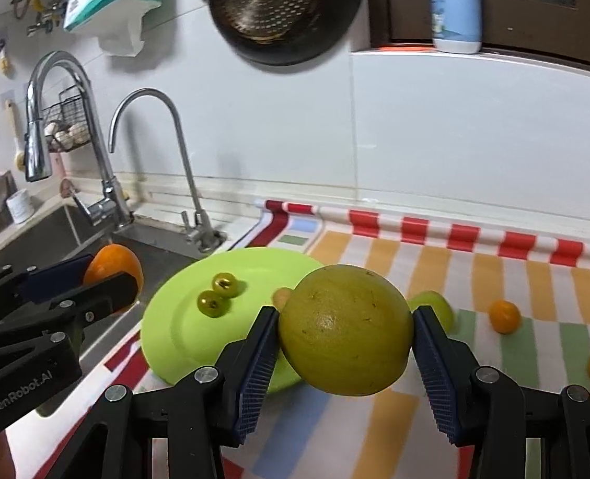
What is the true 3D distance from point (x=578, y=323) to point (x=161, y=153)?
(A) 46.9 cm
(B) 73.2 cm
B

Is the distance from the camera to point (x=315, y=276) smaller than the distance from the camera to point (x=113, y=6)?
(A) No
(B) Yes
B

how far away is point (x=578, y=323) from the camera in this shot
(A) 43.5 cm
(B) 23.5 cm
B

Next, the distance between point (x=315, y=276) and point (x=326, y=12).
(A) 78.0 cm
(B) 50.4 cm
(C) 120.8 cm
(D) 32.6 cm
D

